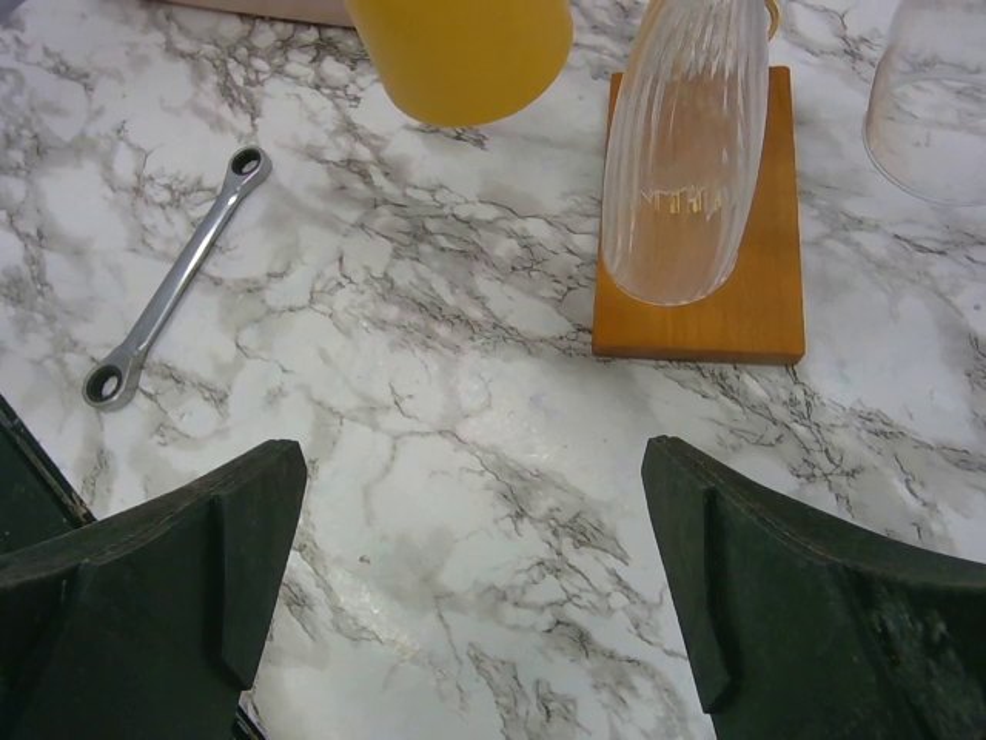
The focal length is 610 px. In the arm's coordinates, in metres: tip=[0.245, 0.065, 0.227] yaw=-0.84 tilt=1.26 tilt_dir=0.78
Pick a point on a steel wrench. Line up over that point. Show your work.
Steel wrench: at (111, 384)
Where the gripper would land: (549, 547)
Error right in the image ≈ -0.311 m
Error up in the image ≈ 0.122 m
Image right, in the arm's axes = (cos(yaw), sin(yaw)) = (cos(-0.84), sin(-0.84)) = (0.667, -0.745)
Image up, in the arm's axes = (-sin(yaw), cos(yaw)) = (0.745, 0.667)
Move = error right × image right + error up × image up = -0.311 × (0.667, -0.745) + 0.122 × (0.745, 0.667) = (-0.117, 0.313) m
Target = tip + move = (0.245, 0.065) + (-0.117, 0.313) = (0.128, 0.378) m
Distance to move = √((-0.117)² + 0.313²) = 0.334 m
Lined up before moving (within 0.02 m)? 0.334 ≥ 0.02, so no
